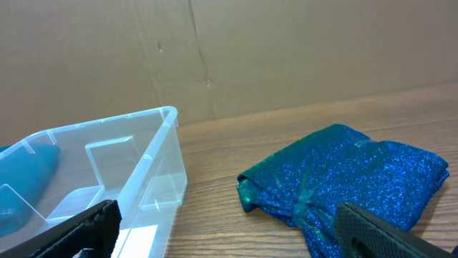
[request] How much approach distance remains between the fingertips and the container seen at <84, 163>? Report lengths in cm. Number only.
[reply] 28.7
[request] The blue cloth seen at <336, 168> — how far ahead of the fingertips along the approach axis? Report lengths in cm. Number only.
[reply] 19.3
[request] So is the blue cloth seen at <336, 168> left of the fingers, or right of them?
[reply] right
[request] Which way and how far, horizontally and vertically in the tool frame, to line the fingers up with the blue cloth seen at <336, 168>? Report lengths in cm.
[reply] right by 14.8, down by 10.9
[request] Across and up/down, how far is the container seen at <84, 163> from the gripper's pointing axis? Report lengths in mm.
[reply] left by 265, down by 166
